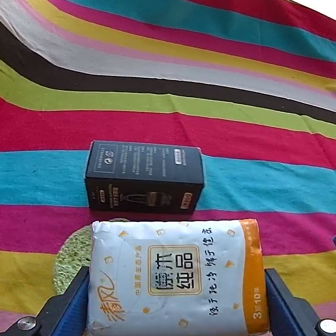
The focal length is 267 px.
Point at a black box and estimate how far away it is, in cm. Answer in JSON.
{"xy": [145, 176], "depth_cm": 17.7}
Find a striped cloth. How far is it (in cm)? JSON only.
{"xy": [225, 74], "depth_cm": 38.0}
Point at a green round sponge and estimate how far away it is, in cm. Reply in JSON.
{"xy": [72, 262], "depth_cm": 15.7}
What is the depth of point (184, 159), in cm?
19.1
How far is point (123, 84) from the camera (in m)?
0.315
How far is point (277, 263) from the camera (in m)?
0.195
